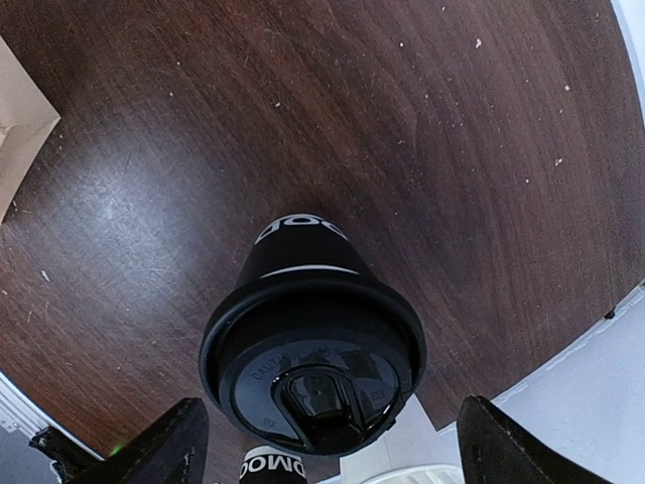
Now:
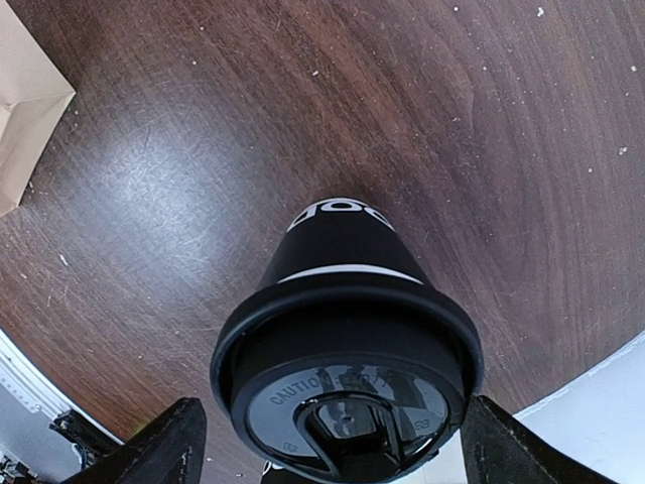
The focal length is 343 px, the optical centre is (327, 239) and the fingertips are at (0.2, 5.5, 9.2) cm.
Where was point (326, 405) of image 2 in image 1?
[297, 379]
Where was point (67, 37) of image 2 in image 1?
[53, 65]
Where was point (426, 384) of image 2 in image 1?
[379, 357]
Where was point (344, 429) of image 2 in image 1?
[313, 403]
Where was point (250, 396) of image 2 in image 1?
[236, 372]
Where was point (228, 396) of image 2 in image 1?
[214, 380]
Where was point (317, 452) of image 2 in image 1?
[292, 425]
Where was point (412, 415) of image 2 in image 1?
[369, 386]
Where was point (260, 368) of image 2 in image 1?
[243, 347]
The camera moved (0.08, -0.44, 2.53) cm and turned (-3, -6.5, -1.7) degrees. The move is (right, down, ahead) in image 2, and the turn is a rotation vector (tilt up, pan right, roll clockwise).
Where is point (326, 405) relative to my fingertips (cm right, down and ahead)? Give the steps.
Same point in image 1: (297, 379)
Lens distortion: noticeable, but triangulation still works here
With the camera's turn undone = (297, 379) rotated by (3, 6.5, 1.7) degrees = (332, 358)
Disparity in y = 358 − 405 = -47 px
Pixels from centre = 358 − 239 = 119 px
Depth = (focal length × move down − pixels from centre × move ahead) ÷ disparity = (343 × (-0.44) − 119 × 2.53) ÷ (-47) = (-150.92 − 301.07) ÷ (-47) = -451.99 ÷ (-47) = 9.6 cm
Right of the camera ≈ 0.0 cm
Down from the camera ≈ 5.0 cm
From the fingertips = (right, down, depth) − fingertips = (0.0, 5.0, 9.6) − (0.2, 5.5, 9.2) = (-0.2, -0.5, 0.4) cm
Between the fingers? maybe
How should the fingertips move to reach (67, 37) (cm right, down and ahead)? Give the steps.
Same point in image 1: (53, 65)
Lens distortion: noticeable, but triangulation still works here
With the camera's turn undone = (53, 65) rotated by (3, 6.5, 1.7) degrees = (110, 49)
Disparity in x = 110 − 67 = 43 px
Pixels from centre = 110 − 327 = -217 px
Depth = (focal length × move right − pixels from centre × move ahead) ÷ disparity = (343 × 0.08 − (-217) × 2.53) ÷ 43 = (27.44 − (-549.01)) ÷ 43 = 576.45 ÷ 43 = 13.4 cm
Right of the camera ≈ -15.2 cm
Down from the camera ≈ -11.8 cm
From the fingertips = (right, down, depth) − fingertips = (-15.2, -11.8, 13.4) − (0.2, 5.5, 9.2) = (-15.4, -17.3, 4.2) cm
Between the fingers? no
